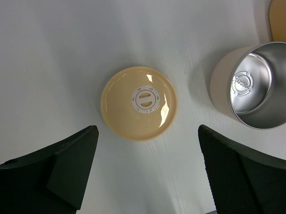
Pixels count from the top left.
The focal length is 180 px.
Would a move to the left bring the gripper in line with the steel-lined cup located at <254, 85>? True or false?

False

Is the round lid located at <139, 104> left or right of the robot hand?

Left

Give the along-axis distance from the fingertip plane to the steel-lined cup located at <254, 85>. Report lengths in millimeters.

130 mm

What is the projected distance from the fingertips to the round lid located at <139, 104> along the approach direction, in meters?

0.090 m

